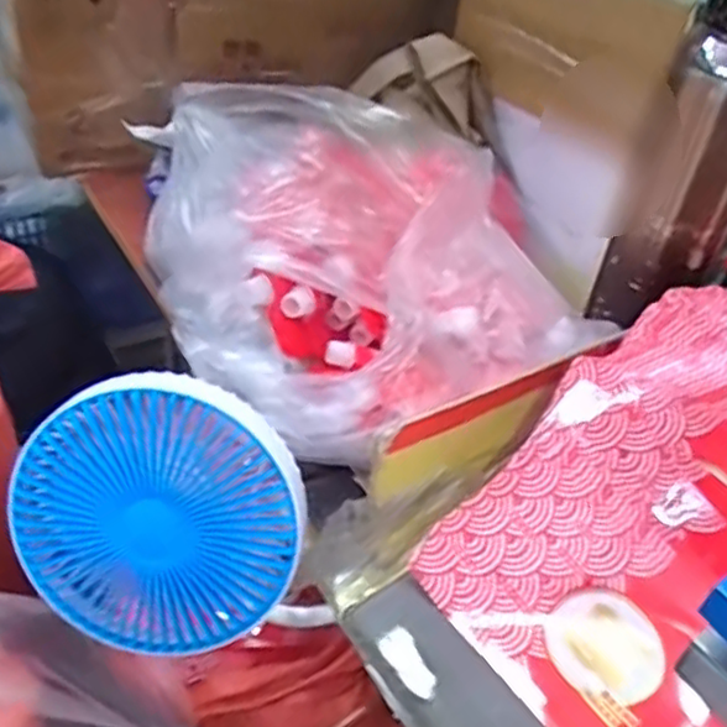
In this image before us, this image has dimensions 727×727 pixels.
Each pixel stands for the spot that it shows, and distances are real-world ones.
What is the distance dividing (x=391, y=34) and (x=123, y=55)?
0.294 m

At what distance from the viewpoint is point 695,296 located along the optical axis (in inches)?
21.05

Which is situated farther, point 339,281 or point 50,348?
point 50,348

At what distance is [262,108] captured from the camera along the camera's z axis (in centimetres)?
64.0

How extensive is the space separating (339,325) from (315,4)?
1.261ft

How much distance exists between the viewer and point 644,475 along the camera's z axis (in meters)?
0.473

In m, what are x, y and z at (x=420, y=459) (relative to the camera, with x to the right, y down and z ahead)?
(0.035, 0.059, 0.472)

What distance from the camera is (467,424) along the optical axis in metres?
0.486

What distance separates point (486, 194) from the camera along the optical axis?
0.679 meters

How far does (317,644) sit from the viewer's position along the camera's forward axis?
651 mm

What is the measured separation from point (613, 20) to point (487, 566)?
437mm

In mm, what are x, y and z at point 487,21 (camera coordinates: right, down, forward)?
(114, -314, 706)

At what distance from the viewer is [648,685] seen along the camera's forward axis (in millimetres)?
409

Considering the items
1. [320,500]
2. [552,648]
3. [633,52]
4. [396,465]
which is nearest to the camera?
[552,648]

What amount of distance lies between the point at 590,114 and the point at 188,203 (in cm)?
33.5

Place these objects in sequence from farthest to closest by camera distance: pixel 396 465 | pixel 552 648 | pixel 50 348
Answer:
pixel 50 348
pixel 396 465
pixel 552 648

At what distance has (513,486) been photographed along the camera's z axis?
47.8 centimetres

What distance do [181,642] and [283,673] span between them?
207 mm

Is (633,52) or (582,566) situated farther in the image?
(633,52)

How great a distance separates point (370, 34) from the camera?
2.815 ft

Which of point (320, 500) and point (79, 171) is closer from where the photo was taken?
point (320, 500)

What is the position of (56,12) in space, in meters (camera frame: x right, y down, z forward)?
(-0.303, -0.346, 0.759)

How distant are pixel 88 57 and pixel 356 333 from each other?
1.412 feet
